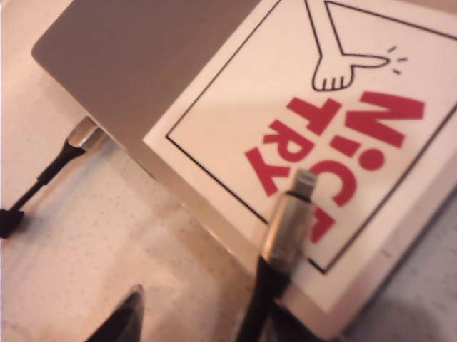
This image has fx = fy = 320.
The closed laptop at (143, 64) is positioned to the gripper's left.
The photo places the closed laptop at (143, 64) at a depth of fifteen centimetres.
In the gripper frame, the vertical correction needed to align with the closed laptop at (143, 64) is five centimetres up.
